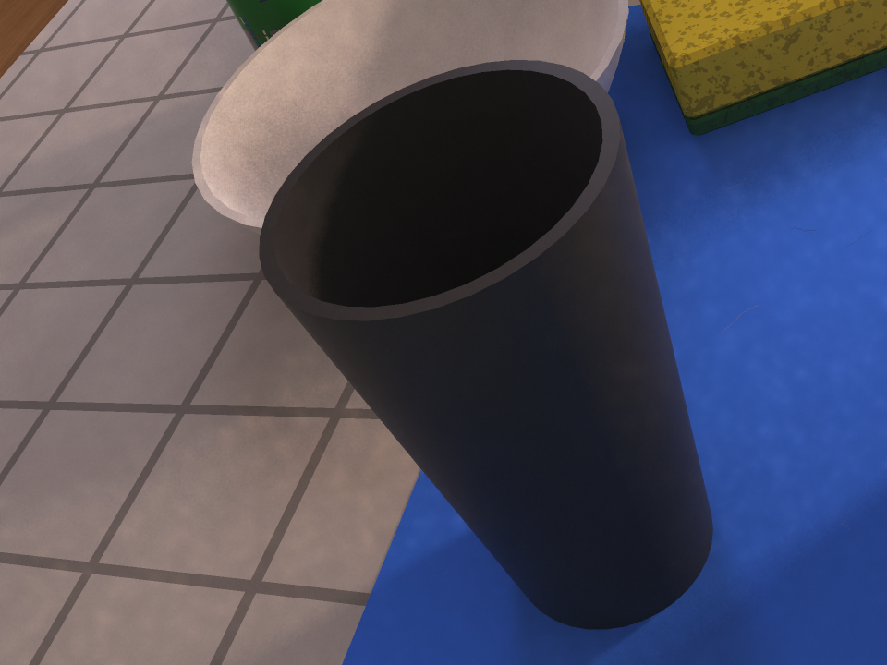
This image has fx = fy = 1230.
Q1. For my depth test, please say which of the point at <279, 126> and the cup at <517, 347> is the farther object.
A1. the point at <279, 126>

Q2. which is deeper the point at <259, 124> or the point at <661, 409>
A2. the point at <259, 124>

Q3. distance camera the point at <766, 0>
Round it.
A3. 36 cm

